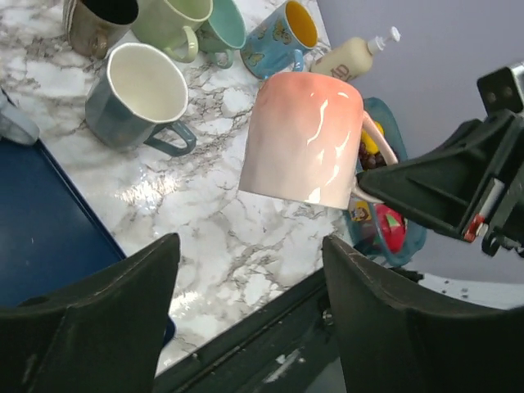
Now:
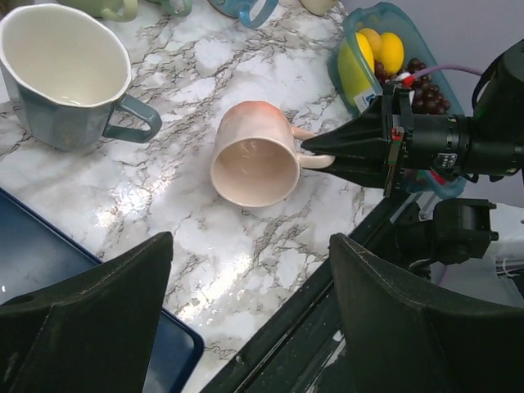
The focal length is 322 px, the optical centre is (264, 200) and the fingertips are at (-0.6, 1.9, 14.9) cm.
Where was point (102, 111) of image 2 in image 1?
[156, 126]
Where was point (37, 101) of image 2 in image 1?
[118, 108]
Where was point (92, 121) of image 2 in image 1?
[147, 131]
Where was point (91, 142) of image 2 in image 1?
[130, 145]
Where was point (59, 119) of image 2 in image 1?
[123, 124]
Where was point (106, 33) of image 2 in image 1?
[177, 73]
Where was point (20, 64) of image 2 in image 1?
[113, 78]
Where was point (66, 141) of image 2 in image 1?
[118, 140]
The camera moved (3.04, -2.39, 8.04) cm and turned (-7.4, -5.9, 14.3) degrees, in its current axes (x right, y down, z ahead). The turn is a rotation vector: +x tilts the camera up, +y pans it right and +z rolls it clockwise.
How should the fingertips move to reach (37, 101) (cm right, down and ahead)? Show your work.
Same point in image 1: (118, 108)
Lens distortion: small
Without the rotation = (118, 108) rotated by (7.4, 5.9, -14.3) degrees = (129, 102)
Disparity in x = 129 - 37 = 92 px
Pixels from centre = 129 - 264 = -135 px
Depth = (focal length * move right - pixels from centre * move ahead) / disparity = (322 * 3.04 - (-135) * 8.04) / 92 = (978.88 - (-1085.4)) / 92 = 2064.28 / 92 = 22.4 cm
Right of the camera ≈ -16.0 cm
Down from the camera ≈ -7.0 cm
From the fingertips = (right, down, depth) - fingertips = (-16.0, -7.0, 22.4) - (-0.6, 1.9, 14.9) = (-15.4, -8.9, 7.5) cm
Between the fingers? no
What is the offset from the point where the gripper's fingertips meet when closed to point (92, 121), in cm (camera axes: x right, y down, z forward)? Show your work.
Same point in image 1: (147, 131)
Lens distortion: small
Without the rotation = (147, 131) rotated by (7.4, 5.9, -14.3) degrees = (162, 117)
Disparity in x = 162 - 92 = 70 px
Pixels from centre = 162 - 264 = -102 px
Depth = (focal length * move right - pixels from centre * move ahead) / disparity = (322 * 3.04 - (-102) * 8.04) / 70 = (978.88 - (-820.08)) / 70 = 1798.96 / 70 = 25.7 cm
Right of the camera ≈ -13.9 cm
Down from the camera ≈ -6.4 cm
From the fingertips = (right, down, depth) - fingertips = (-13.9, -6.4, 25.7) - (-0.6, 1.9, 14.9) = (-13.3, -8.3, 10.8) cm
Between the fingers? no
